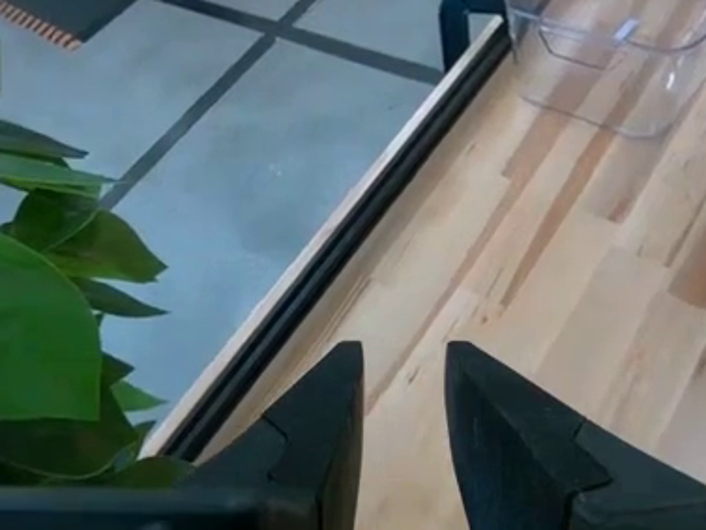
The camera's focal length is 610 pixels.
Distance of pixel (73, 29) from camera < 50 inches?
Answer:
No.
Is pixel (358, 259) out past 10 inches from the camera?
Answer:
Yes.
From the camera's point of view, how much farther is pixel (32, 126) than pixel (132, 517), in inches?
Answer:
88.4 inches.
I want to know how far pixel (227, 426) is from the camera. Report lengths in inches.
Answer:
18.9 inches.
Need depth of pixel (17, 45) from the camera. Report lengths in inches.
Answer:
103.4 inches.
